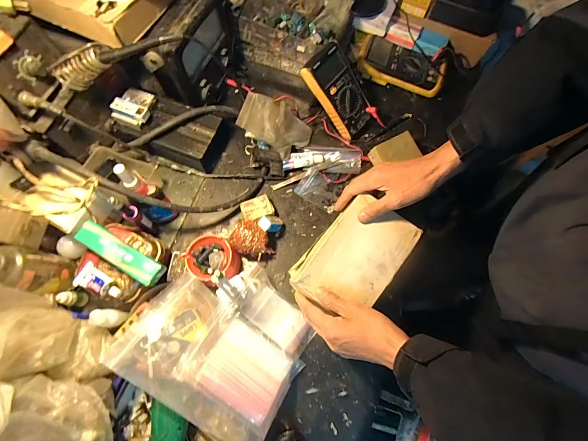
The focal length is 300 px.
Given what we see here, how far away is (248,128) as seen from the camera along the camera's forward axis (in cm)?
54.4

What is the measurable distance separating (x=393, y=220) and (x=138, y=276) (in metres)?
0.40

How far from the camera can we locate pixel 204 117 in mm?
585

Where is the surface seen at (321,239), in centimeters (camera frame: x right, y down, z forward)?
(4.5, 3.2, 50.7)

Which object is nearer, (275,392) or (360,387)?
(275,392)

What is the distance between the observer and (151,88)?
67.8 cm

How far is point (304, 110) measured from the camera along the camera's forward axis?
2.216 ft

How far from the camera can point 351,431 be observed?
0.48m

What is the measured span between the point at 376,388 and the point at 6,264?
22.73 inches

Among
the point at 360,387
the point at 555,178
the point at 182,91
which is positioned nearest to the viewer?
the point at 555,178

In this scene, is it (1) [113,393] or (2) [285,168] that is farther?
(2) [285,168]

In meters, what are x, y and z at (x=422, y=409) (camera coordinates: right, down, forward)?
(0.136, 0.200, 0.323)

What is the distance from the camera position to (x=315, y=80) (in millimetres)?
550

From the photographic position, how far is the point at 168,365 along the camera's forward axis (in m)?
0.46

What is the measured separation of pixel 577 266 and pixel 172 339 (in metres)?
0.55

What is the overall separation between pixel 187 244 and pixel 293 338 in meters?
0.26

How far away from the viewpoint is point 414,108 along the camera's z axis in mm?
670

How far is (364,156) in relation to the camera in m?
0.61

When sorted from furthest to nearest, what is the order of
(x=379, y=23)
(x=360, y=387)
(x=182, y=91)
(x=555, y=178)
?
(x=379, y=23), (x=182, y=91), (x=360, y=387), (x=555, y=178)

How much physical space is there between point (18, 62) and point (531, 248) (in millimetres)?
766

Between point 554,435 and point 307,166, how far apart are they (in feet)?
1.61

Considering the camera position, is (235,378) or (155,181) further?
(155,181)

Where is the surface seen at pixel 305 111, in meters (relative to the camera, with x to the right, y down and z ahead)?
(0.025, -0.243, 0.675)
